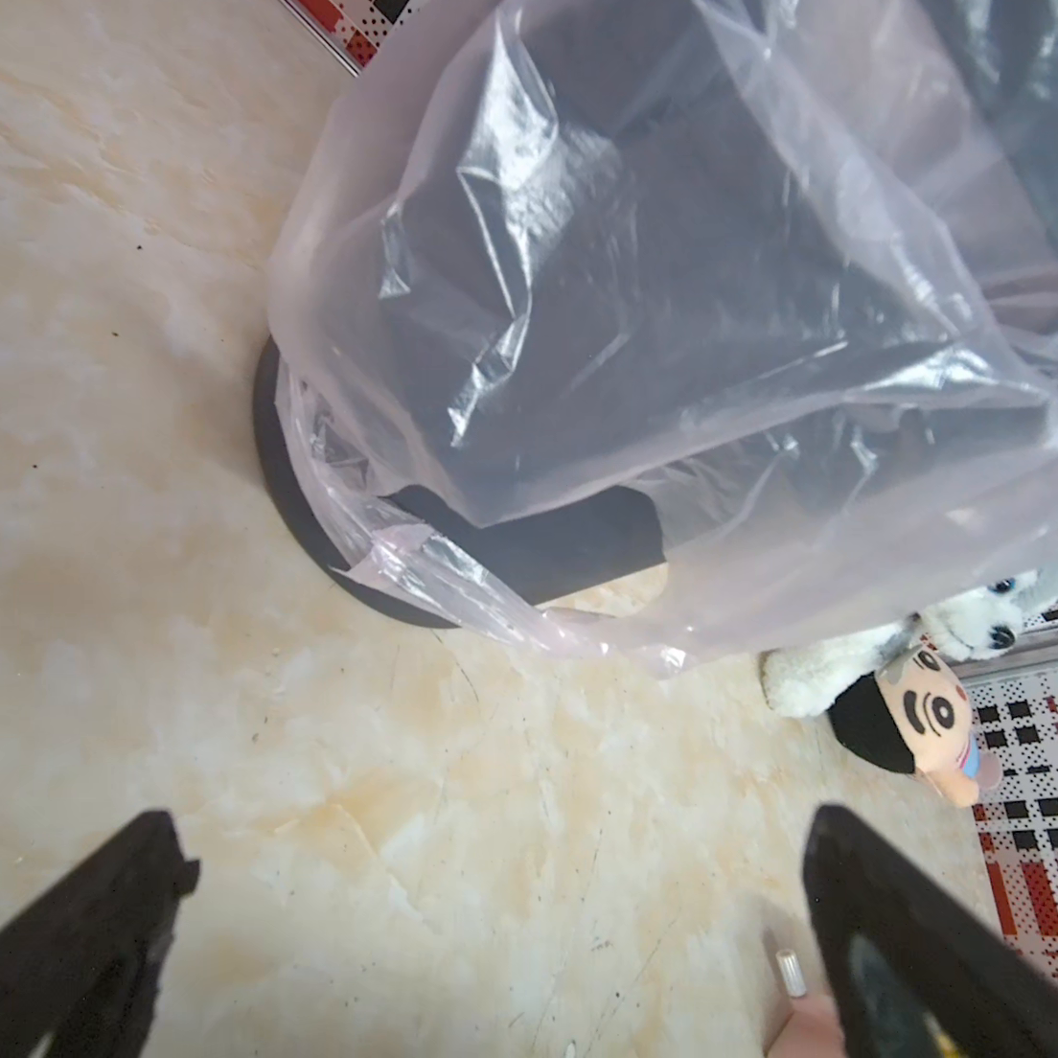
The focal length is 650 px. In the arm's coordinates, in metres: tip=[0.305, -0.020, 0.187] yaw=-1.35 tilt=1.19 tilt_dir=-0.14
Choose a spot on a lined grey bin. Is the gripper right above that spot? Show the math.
Lined grey bin: pixel (753, 307)
Spot straight below the gripper: (123, 890)
Error right in the picture ≈ 0.018 m
Error up in the picture ≈ 0.078 m
Picture right, in the arm's axes = (cos(yaw), sin(yaw)) = (cos(-1.35), sin(-1.35)) = (0.219, -0.976)
Picture up, in the arm's axes = (-sin(yaw), cos(yaw)) = (0.976, 0.219)
Move = error right · picture right + error up · picture up = 0.018 · (0.219, -0.976) + 0.078 · (0.976, 0.219) = (0.080, 0.000) m
Target = tip + move = (0.305, -0.020) + (0.080, 0.000) = (0.385, -0.020) m
Distance to move = √(0.080² + 0.000²) = 0.080 m
Lined up (within 0.02 m)? 0.080 ≥ 0.02, so no
